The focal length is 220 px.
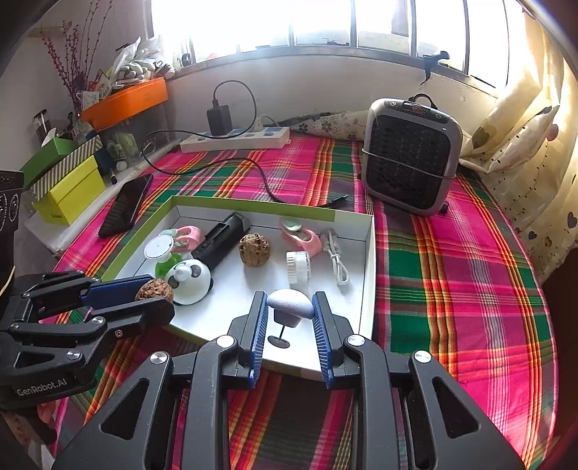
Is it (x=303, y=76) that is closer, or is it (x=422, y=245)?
(x=422, y=245)

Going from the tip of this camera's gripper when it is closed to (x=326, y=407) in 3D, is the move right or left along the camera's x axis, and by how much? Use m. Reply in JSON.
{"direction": "right", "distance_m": 0.025}

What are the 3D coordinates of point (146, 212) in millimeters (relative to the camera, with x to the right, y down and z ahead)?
(-221, -47, 296)

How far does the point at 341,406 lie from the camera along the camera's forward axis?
4.70 inches

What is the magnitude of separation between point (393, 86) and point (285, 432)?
0.582 m

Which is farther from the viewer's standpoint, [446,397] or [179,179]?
[179,179]

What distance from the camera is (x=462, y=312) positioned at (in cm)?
15.3

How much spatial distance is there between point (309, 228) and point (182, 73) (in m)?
0.598

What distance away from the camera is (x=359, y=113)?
1.247ft

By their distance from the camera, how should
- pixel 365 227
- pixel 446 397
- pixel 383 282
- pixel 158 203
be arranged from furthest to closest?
pixel 158 203, pixel 365 227, pixel 383 282, pixel 446 397

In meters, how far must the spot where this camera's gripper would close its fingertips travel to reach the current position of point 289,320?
0.017

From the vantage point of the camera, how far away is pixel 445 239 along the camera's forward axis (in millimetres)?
218

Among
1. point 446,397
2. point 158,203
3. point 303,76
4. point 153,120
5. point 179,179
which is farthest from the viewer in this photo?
point 153,120

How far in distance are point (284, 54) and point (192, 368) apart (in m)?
0.568

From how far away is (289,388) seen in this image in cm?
13.2

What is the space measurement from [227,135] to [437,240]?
449mm

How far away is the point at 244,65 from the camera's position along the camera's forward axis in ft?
1.338

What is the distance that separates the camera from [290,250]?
22.0 cm

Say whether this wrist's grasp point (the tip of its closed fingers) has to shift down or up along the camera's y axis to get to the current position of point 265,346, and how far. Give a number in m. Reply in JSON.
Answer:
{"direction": "down", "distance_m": 0.042}

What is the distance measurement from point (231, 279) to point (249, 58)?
1.698ft

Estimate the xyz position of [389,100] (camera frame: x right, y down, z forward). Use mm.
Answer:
(115, -161, 194)

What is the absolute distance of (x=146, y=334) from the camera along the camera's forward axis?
0.162 m

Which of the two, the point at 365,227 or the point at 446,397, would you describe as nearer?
the point at 446,397

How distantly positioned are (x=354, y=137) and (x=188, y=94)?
46.7 centimetres

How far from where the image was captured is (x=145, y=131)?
1.522ft

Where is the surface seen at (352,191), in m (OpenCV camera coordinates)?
(0.089, -0.071, 0.292)

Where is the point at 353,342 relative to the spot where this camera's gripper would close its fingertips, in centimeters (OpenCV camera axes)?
(2.4, 0.1, -5.4)
